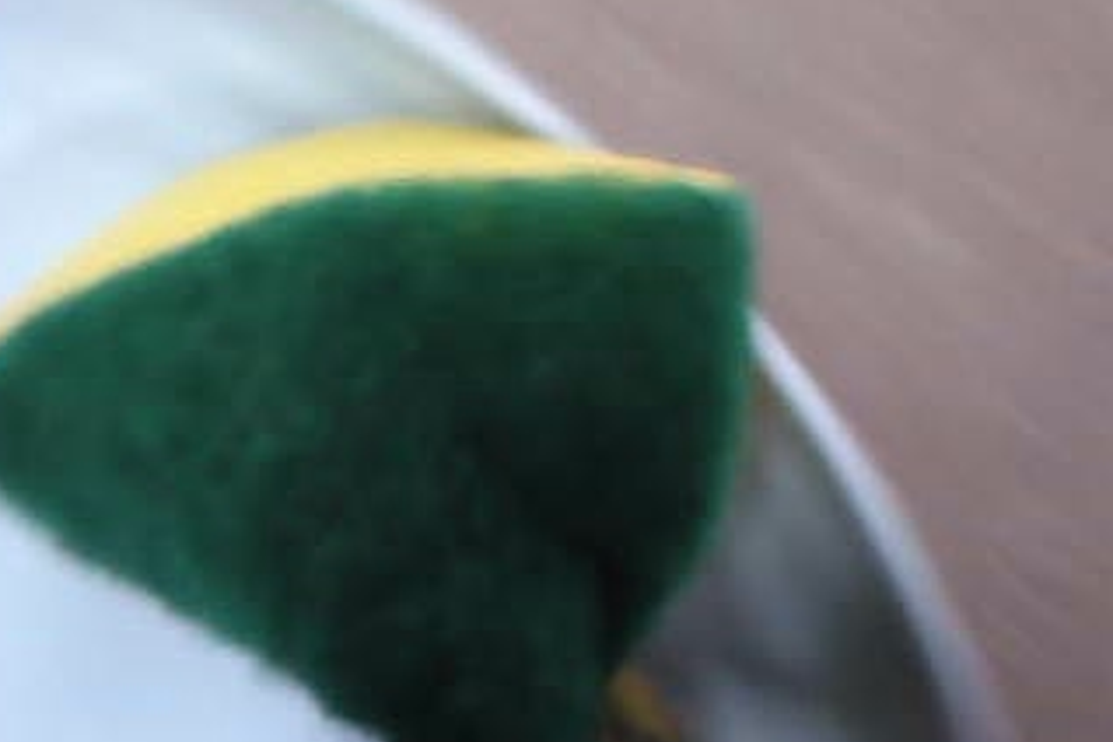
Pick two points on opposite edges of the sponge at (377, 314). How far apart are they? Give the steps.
Actual size: about 3.7 cm
Edge pixels: (233, 636), (461, 128)
Size in pixels = sqrt((461 - 233)^2 + (636 - 128)^2) = 557 px
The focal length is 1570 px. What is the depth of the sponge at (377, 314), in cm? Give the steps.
Distance = focal length * actual size / size in pixels = 1570 * 3.7 / 557 = 10.4 cm
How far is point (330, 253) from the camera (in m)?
0.10
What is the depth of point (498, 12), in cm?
36.1
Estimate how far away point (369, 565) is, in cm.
10.0
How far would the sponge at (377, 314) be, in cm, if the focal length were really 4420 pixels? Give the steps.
Distance = focal length * actual size / size in pixels = 4420 * 3.7 / 557 = 29.4 cm
